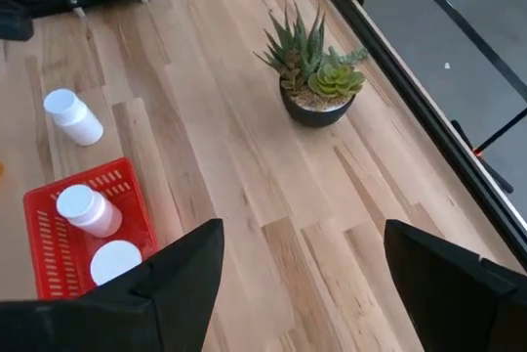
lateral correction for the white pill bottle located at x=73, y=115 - 0.25 m left
